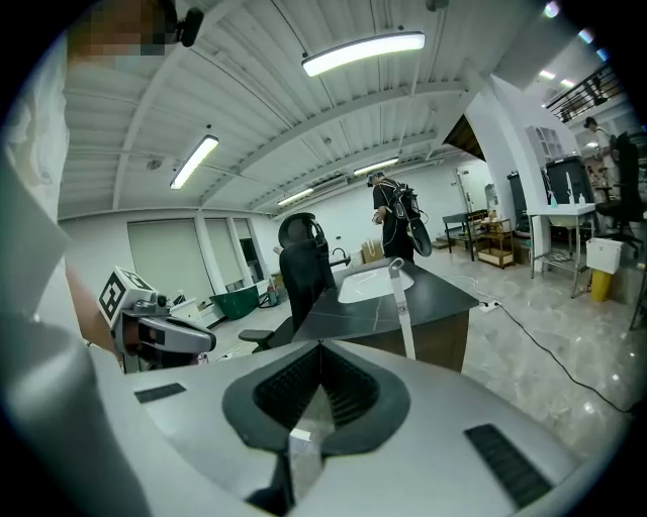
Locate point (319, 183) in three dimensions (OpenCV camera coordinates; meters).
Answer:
(-0.109, -2.345, 4.112)

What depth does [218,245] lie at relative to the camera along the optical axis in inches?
135.33

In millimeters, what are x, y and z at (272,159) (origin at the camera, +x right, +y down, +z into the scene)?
(-975, -2007, 2494)

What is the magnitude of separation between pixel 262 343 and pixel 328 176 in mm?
4388

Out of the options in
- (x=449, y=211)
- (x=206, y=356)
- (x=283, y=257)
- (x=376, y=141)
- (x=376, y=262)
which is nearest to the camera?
(x=283, y=257)

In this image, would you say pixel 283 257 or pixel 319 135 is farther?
pixel 319 135

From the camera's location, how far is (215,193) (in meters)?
2.552

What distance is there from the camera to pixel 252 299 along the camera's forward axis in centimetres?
330.5

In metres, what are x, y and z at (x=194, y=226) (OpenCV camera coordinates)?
(-2.992, -0.874, 2.874)

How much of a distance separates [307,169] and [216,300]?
3.594 meters

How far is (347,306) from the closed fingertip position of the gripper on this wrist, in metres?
0.403

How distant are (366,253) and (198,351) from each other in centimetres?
425.5

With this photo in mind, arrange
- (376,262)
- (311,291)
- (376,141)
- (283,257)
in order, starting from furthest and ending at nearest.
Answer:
(376,141) > (376,262) > (311,291) > (283,257)

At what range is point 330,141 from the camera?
2.420 m

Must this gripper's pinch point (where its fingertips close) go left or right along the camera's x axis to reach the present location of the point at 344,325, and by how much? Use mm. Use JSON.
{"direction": "right", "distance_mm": 61}

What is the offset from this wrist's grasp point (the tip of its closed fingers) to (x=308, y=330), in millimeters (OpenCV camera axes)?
(-35, 133, 300)

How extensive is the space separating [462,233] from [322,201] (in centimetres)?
384.0

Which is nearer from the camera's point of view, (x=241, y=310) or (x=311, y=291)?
(x=311, y=291)

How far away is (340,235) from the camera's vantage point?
15.027 feet

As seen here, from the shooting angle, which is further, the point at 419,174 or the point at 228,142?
the point at 419,174

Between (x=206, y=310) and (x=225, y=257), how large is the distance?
4.743ft

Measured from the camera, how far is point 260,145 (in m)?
2.045

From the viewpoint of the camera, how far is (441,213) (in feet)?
12.728

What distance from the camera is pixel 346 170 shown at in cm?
379.5

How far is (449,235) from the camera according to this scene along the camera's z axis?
2.967 m

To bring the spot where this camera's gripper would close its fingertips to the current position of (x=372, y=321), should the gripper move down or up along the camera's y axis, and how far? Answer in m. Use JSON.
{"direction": "down", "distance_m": 0.090}

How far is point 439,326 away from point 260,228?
4971 mm
